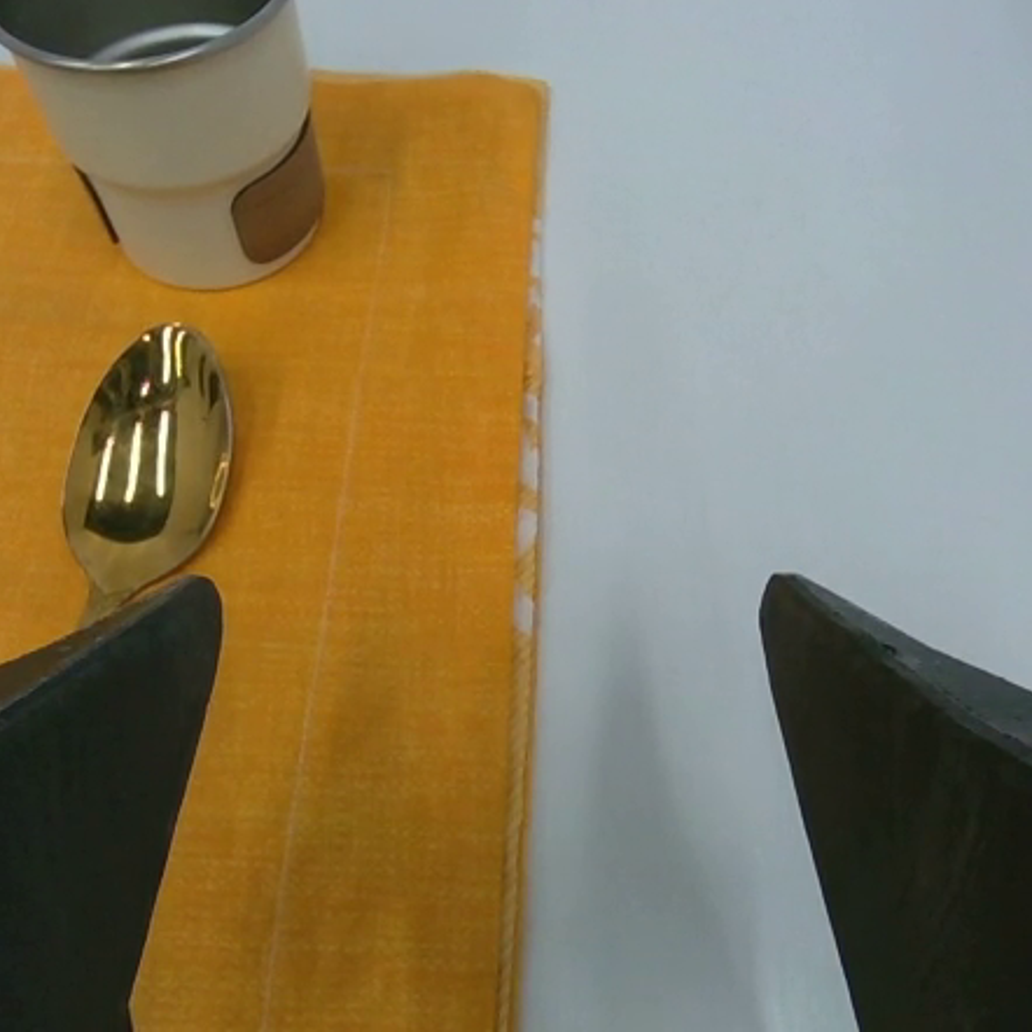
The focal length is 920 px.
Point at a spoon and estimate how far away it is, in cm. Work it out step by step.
Location: (148, 461)
Opposite edges: (68, 463), (224, 489)
Apparent size = sqrt((224 - 68)**2 + (489 - 463)**2) = 158 px
Actual size ~ 3.9 cm
Depth = focal length * actual size / apparent size = 920 * 3.9 / 158 = 22.7 cm
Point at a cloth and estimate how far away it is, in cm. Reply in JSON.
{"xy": [409, 449], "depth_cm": 24.7}
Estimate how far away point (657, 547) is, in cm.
23.6
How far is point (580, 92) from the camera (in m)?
0.333
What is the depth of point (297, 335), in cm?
26.7
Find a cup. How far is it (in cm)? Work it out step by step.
Location: (164, 87)
Opposite edges: (43, 110), (310, 80)
Apparent size = sqrt((310 - 43)**2 + (110 - 80)**2) = 269 px
Actual size ~ 6.6 cm
Depth = focal length * actual size / apparent size = 920 * 6.6 / 269 = 22.6 cm
